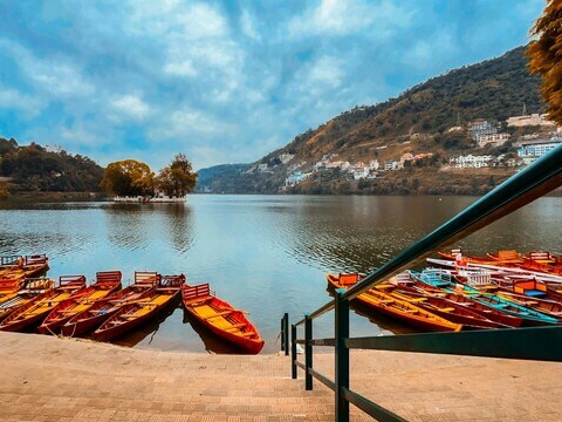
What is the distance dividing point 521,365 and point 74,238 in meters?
41.8

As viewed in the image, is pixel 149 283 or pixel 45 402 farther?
pixel 149 283

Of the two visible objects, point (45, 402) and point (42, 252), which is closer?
point (45, 402)

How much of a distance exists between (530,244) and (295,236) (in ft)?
75.4

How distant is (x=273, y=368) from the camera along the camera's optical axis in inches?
309

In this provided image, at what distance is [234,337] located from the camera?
1247 centimetres

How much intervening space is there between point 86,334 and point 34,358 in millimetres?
4835

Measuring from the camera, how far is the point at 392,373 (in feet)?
23.3

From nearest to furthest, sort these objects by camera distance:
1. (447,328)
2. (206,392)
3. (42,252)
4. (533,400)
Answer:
1. (533,400)
2. (206,392)
3. (447,328)
4. (42,252)

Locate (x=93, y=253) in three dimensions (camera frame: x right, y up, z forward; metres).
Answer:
(-16.56, -3.75, 30.94)

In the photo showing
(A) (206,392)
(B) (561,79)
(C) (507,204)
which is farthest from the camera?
(B) (561,79)

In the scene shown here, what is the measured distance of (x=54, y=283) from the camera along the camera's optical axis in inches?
768

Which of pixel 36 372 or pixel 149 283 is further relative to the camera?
pixel 149 283

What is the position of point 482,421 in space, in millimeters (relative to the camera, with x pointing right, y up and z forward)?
(1995, -2084, 3683)

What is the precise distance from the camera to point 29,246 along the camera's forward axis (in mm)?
32640

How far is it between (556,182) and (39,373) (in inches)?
306

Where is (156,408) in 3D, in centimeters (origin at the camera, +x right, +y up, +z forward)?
(-151, -238, 427)

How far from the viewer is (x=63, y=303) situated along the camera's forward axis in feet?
49.0

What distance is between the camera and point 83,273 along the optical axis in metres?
24.6

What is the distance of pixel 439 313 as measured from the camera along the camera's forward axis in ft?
46.9

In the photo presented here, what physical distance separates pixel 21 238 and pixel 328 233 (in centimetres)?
3384

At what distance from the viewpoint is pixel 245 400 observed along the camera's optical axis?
4.50m

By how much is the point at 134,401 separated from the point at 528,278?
1954 centimetres
